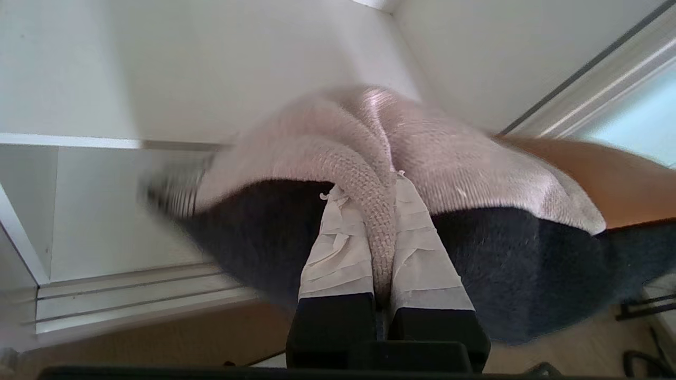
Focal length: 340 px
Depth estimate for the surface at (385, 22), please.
0.709 meters
